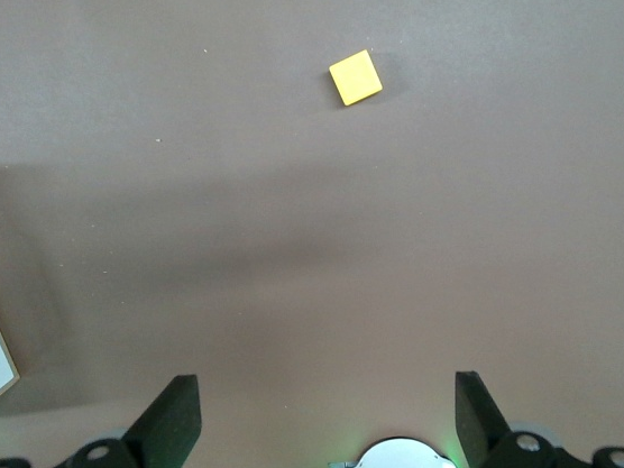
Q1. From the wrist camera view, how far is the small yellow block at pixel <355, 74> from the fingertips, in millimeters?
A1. 424

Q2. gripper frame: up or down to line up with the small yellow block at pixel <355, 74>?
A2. up

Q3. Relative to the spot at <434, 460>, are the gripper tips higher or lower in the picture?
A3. higher

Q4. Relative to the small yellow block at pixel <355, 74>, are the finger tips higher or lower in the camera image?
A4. lower

